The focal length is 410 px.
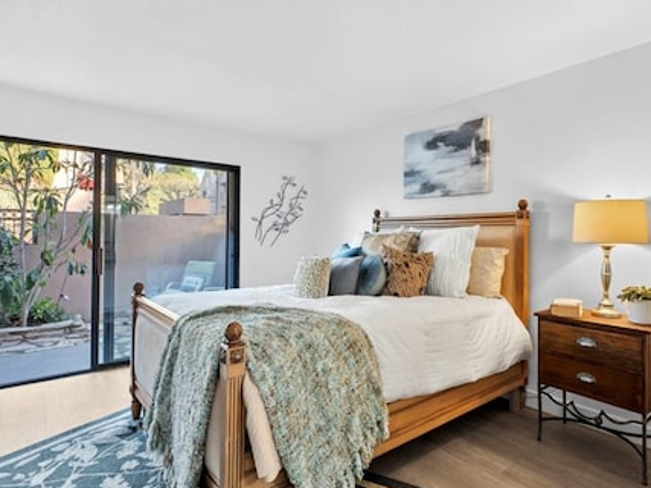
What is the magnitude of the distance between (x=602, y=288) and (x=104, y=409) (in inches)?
131

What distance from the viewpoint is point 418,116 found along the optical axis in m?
3.77

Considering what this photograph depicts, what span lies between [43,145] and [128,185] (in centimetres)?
69

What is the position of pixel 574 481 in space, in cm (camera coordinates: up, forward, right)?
(-119, 199, 125)

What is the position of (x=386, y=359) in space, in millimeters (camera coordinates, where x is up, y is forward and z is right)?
(-547, 1958, 298)

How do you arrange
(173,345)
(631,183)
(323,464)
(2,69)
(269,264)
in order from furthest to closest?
(269,264)
(2,69)
(631,183)
(173,345)
(323,464)

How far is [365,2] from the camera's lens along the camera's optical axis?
2.02 meters

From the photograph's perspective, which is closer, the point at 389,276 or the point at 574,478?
the point at 574,478

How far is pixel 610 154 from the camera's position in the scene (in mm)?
2448

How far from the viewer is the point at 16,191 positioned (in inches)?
143

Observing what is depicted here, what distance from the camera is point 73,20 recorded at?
2.33 m

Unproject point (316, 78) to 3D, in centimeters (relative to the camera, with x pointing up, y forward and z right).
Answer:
(121, 302, -5)

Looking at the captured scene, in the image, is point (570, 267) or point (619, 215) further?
point (570, 267)

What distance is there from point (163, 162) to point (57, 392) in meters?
2.16

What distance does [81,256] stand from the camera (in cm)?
385

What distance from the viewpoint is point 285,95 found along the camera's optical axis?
133 inches

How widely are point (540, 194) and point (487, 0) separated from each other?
1.44m

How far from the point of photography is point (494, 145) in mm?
3126

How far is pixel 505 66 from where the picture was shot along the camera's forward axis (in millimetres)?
2683

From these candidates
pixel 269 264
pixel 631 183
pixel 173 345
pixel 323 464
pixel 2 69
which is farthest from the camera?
pixel 269 264

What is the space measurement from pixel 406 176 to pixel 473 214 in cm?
85

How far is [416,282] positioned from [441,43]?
4.93 ft
